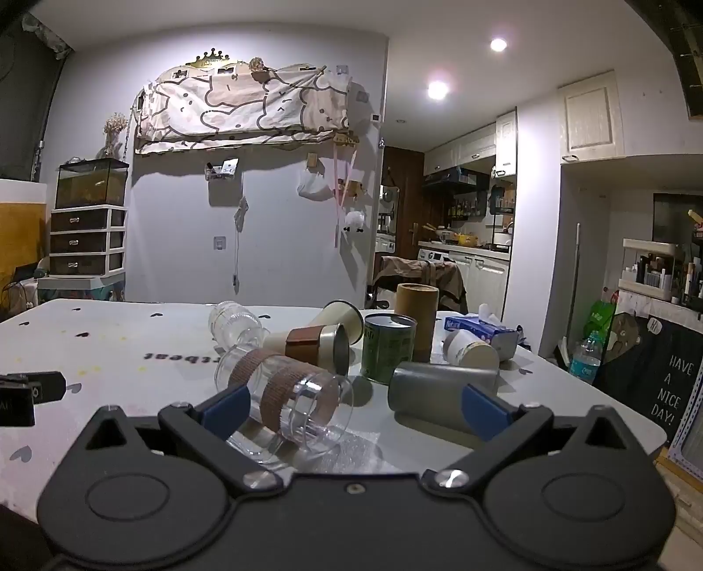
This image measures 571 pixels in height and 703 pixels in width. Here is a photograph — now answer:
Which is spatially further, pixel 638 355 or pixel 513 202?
pixel 513 202

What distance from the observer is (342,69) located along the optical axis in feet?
3.921

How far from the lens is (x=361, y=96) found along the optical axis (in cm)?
124.6

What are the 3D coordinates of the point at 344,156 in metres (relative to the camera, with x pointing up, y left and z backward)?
(0.629, 0.063, -1.282)

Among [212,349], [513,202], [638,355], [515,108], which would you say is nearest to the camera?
[212,349]

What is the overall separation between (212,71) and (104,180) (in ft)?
2.170

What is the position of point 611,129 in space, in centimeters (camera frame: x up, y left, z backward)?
(84.5, -121.3, -104.3)

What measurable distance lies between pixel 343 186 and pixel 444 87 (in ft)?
3.834

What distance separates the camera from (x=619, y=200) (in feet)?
4.881

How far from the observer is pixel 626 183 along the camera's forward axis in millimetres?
1307

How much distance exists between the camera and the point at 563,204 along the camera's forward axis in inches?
59.30

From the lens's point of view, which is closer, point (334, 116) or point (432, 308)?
point (432, 308)

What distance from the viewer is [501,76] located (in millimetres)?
1417

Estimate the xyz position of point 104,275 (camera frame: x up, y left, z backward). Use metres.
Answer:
(0.117, 0.993, -0.988)

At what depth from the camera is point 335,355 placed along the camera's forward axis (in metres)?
0.380

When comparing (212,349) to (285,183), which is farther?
(285,183)

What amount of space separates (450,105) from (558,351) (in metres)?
1.842

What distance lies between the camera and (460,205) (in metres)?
3.369

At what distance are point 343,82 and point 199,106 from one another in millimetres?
630

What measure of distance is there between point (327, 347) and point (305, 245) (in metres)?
1.031

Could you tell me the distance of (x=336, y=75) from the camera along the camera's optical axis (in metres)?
1.179

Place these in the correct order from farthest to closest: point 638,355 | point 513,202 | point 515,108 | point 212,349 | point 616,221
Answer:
point 513,202 > point 515,108 > point 616,221 > point 638,355 > point 212,349

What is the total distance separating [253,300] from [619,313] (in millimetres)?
1719
